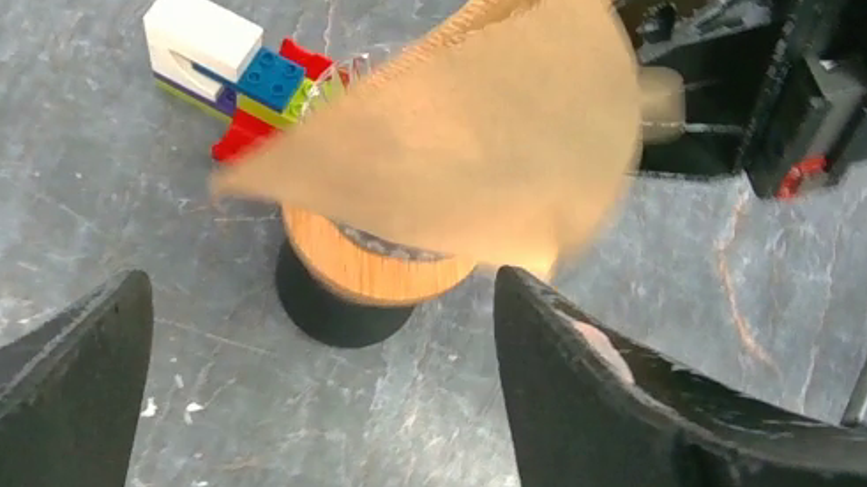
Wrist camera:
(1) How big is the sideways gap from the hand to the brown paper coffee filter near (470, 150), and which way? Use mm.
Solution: Right by 39 millimeters.
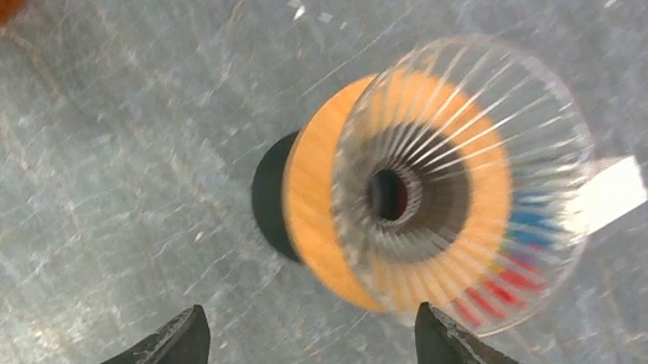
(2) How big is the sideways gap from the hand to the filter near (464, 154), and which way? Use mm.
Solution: Right by 64 millimeters.
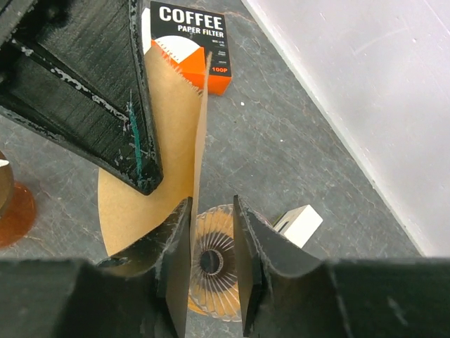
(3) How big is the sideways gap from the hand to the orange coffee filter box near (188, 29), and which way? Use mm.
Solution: Left by 45 millimeters.
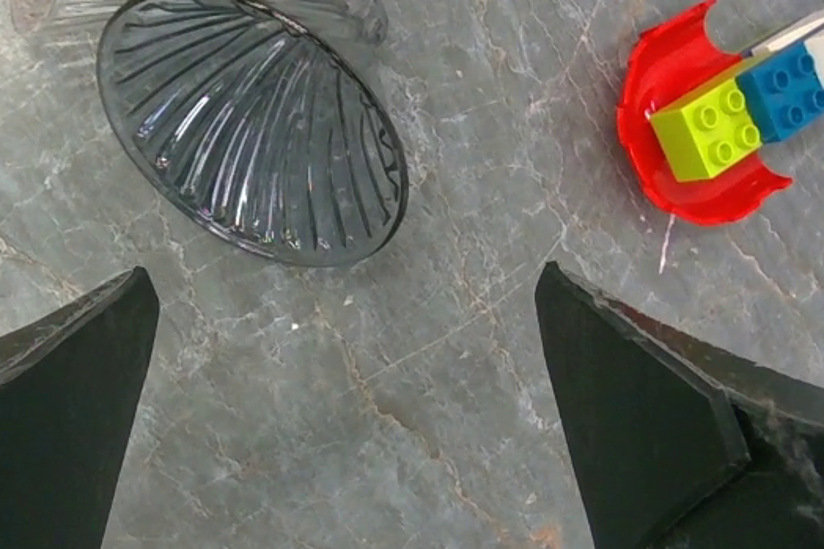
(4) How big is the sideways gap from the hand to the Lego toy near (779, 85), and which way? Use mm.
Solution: Right by 174 millimeters.
